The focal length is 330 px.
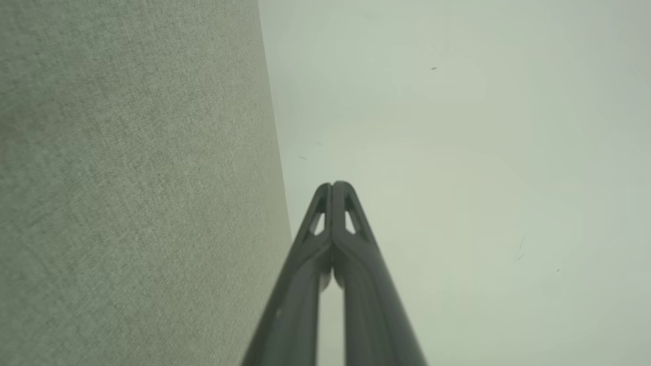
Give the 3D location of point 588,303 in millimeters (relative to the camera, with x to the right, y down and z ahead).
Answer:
(562, 258, 656)

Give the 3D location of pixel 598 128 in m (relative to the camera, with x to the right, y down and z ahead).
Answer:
(0.449, -0.091, 0.509)

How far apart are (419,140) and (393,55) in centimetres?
14.7

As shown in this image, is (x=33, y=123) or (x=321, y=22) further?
(x=321, y=22)

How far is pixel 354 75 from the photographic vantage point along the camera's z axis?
525mm

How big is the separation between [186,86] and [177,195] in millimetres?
79

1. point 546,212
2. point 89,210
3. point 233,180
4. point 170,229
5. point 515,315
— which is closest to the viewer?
point 89,210

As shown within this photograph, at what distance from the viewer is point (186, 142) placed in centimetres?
22.9

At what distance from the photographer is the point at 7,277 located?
11.8cm

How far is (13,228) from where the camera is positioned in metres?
0.119

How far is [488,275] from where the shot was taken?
65.3cm

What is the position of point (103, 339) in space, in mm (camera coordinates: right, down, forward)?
(-113, 80, 160)

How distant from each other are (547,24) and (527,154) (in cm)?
20.4

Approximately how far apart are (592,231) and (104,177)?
29.85 inches

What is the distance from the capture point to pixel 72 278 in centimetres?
14.4

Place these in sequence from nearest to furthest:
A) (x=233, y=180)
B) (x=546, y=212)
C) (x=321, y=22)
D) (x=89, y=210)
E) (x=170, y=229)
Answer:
1. (x=89, y=210)
2. (x=170, y=229)
3. (x=233, y=180)
4. (x=321, y=22)
5. (x=546, y=212)

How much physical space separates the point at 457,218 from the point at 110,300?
57.1 centimetres

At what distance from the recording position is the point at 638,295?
0.635 m

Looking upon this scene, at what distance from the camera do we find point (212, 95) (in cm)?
26.9

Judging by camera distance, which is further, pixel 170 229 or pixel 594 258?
pixel 594 258

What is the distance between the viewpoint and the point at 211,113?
10.54 inches

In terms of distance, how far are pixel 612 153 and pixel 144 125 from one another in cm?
68.3

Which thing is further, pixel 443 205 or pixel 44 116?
pixel 443 205
